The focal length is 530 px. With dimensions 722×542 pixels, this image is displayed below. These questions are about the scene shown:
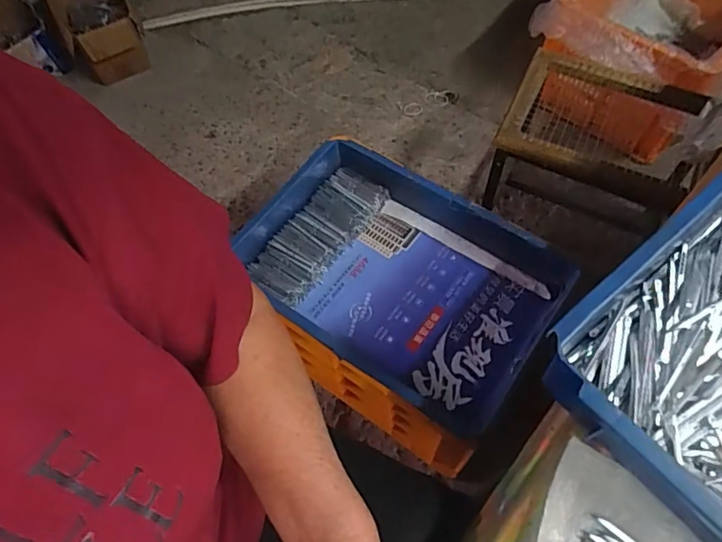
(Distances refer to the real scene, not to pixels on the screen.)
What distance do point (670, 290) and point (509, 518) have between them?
8.66 inches

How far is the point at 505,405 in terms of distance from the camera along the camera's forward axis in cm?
63.2

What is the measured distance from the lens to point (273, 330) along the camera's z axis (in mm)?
362

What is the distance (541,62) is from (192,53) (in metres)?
0.830

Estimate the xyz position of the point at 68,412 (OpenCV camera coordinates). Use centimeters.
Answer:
(-11.4, 5.5, 20.5)

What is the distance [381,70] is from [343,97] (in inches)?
4.63

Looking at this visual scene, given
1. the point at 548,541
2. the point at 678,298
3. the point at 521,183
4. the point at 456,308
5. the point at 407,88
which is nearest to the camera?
the point at 548,541

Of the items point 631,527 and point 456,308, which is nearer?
point 631,527

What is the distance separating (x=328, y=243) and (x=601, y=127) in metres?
0.820

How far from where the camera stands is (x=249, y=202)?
1106 mm

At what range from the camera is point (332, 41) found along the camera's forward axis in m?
1.280

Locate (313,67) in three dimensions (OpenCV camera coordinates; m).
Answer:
(-0.114, -0.489, 1.268)

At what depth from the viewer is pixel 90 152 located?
22.0 cm

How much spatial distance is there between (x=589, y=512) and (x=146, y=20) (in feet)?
4.425

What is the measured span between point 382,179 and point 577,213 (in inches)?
19.38

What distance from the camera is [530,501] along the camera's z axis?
395 mm

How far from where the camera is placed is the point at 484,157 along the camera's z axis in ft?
3.790

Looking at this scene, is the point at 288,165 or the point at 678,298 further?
the point at 288,165

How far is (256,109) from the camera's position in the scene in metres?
1.223

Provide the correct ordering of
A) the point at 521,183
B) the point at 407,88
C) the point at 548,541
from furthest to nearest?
the point at 407,88
the point at 521,183
the point at 548,541

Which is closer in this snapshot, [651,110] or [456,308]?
[456,308]

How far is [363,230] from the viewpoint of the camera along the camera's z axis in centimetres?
79.2

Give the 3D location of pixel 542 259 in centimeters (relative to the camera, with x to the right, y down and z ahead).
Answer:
(24.5, -1.6, 71.4)
